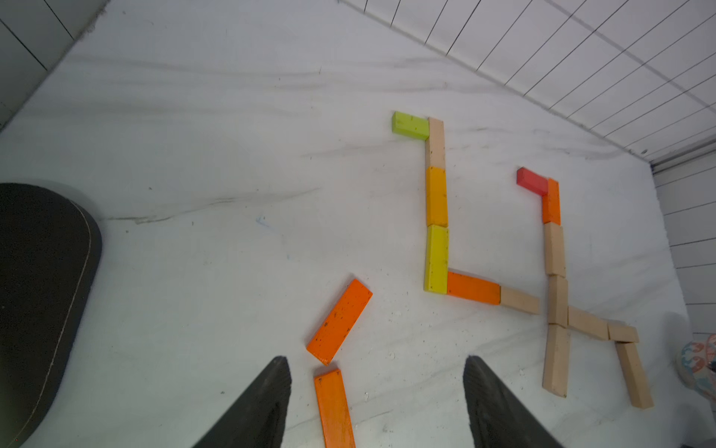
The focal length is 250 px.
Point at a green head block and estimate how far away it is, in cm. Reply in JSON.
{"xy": [410, 125], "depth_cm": 39.7}
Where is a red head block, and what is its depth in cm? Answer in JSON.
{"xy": [531, 181], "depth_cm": 45.9}
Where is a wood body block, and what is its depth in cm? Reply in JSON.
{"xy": [518, 300], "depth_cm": 37.7}
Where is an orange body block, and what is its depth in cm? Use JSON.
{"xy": [474, 289], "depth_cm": 35.6}
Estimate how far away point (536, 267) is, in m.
0.43
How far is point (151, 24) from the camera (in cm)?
31.7
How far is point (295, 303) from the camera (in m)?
0.29
